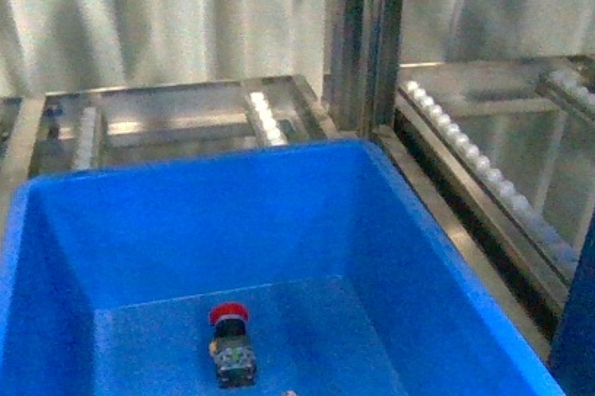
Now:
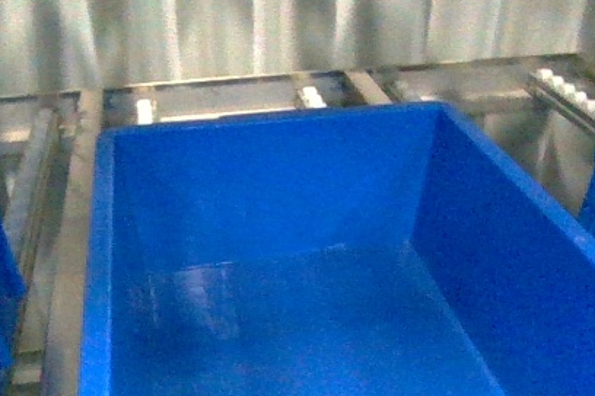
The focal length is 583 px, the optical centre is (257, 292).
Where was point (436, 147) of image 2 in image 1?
hidden
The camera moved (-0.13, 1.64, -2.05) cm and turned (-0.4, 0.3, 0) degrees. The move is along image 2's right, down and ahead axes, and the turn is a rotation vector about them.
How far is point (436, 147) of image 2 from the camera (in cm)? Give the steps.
Match in image 1: hidden, so can't triangulate
Estimated depth ≈ 63.6 cm
